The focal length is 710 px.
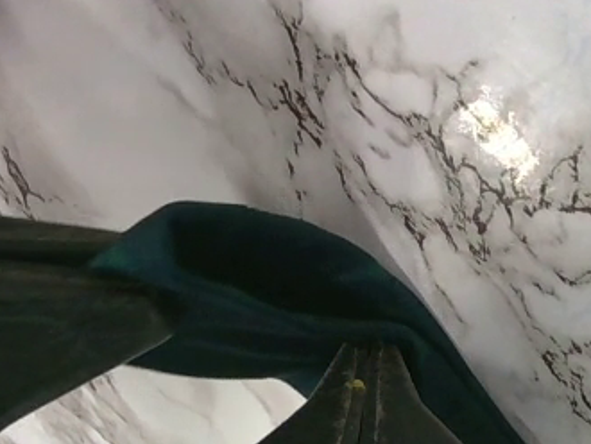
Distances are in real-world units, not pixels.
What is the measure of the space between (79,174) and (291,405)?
0.079 m

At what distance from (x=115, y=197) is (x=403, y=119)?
82 millimetres

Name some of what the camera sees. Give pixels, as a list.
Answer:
- tie (271, 280)

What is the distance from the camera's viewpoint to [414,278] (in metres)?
0.145

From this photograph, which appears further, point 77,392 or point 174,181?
point 77,392

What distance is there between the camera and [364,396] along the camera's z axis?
0.356ft

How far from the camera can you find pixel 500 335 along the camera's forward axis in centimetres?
13.8

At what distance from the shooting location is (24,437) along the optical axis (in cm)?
23.8

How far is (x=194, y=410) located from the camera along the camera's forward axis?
7.55 inches

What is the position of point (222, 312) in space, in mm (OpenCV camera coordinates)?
(-12, 16, 123)

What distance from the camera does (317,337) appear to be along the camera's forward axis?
0.458ft

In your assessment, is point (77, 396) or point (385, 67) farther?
point (77, 396)

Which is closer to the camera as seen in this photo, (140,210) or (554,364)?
(554,364)

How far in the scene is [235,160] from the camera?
16.1cm

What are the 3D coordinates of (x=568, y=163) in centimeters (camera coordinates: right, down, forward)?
(4.9, -1.1, 12.2)

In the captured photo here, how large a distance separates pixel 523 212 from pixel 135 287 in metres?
0.070

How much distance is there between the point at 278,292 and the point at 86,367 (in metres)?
0.040

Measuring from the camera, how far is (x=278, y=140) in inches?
6.03
